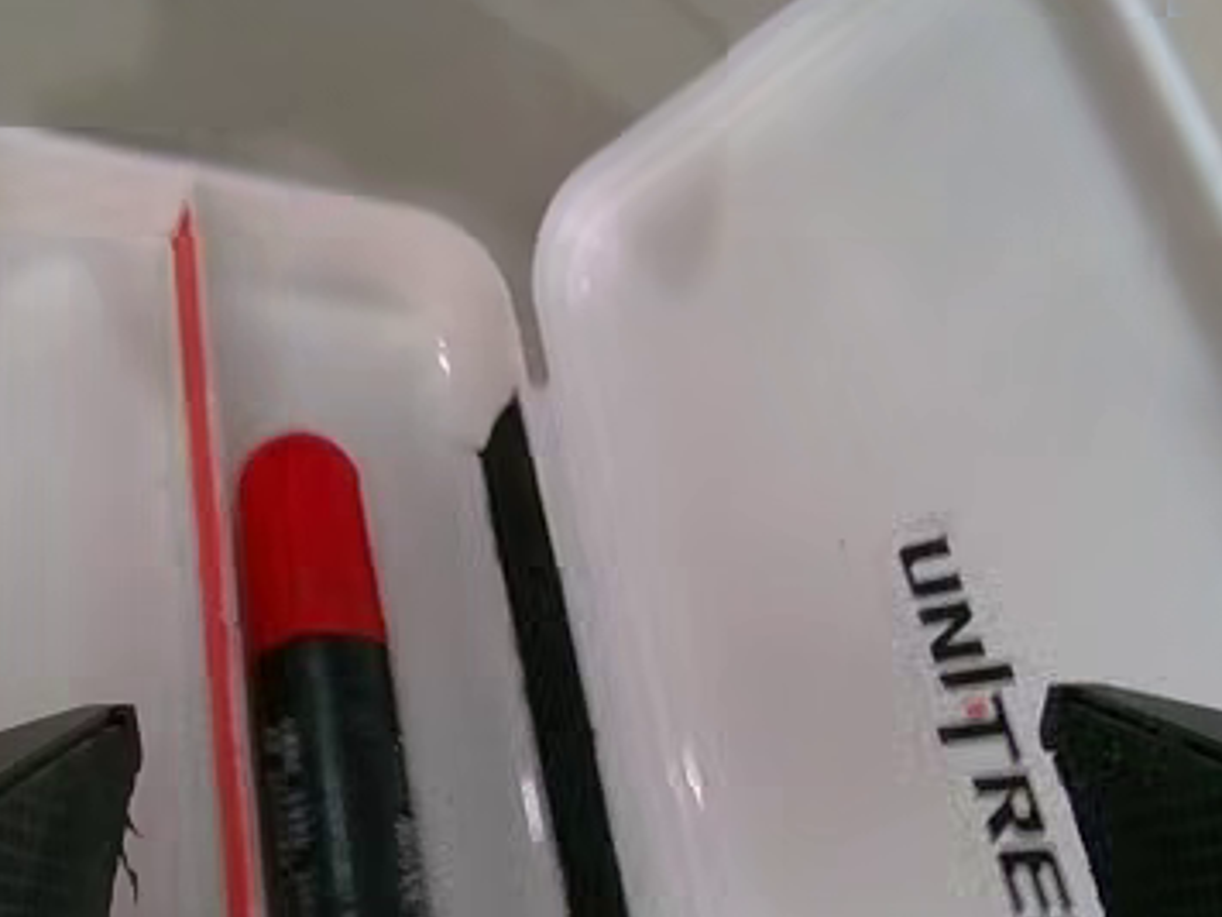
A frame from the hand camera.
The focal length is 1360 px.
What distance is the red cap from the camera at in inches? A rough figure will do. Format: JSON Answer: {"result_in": 7}
